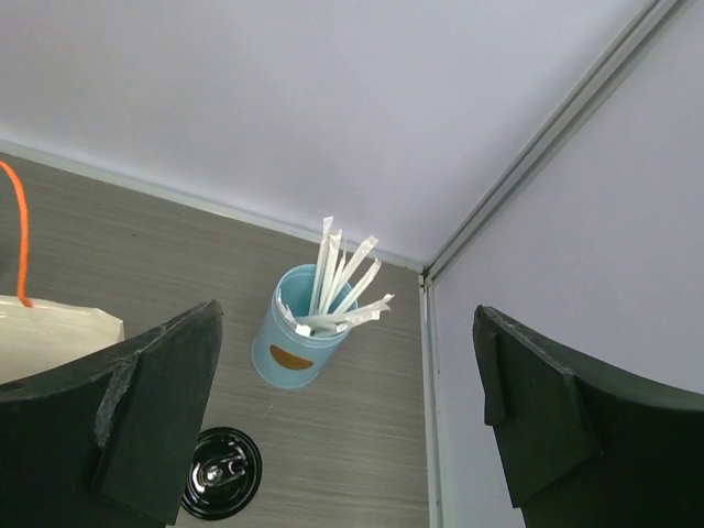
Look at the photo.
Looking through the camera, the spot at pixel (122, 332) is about 31.7 centimeters away.
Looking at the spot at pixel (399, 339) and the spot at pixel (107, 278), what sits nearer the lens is the spot at pixel (107, 278).
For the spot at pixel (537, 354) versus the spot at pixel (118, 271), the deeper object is the spot at pixel (118, 271).
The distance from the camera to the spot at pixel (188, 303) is 62.9 centimeters.
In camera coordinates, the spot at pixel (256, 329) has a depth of 64.5 centimeters.
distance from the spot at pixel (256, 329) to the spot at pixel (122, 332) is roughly 33.2 centimeters
